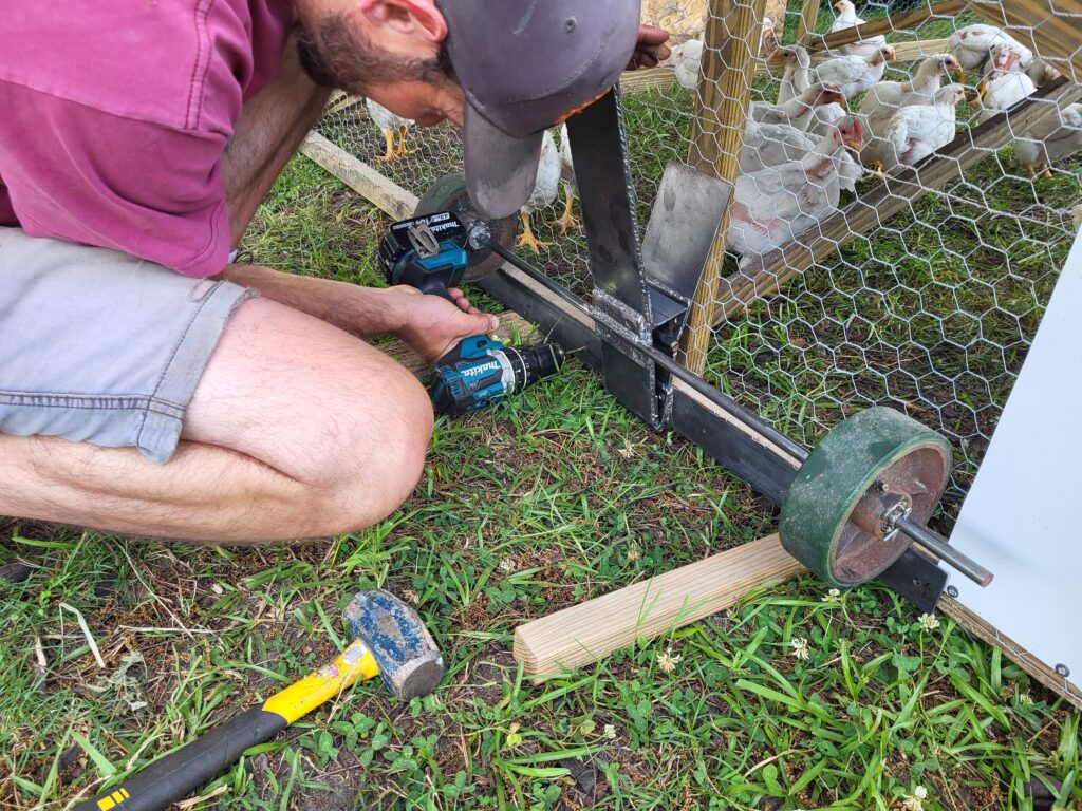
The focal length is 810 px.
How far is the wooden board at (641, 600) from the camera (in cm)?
77.3
